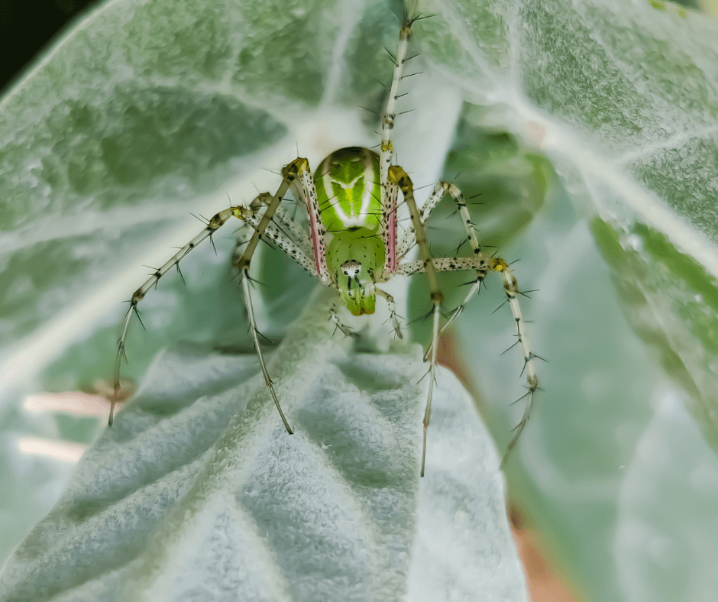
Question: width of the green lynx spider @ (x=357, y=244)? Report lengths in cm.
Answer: about 3.6 cm

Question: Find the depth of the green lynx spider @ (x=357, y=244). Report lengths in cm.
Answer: about 6.0 cm

